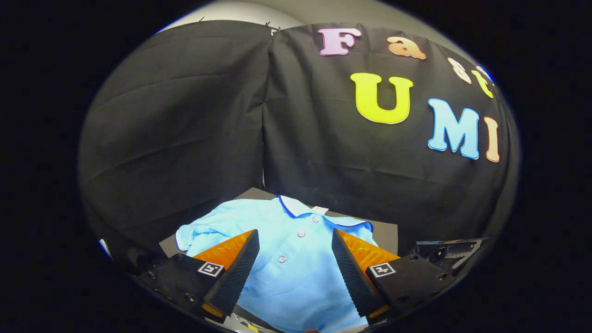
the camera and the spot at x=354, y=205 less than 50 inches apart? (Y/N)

Y

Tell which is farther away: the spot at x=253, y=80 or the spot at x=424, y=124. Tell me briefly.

The spot at x=253, y=80 is deeper.

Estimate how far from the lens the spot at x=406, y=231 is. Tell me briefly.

It's 27.7 inches away.

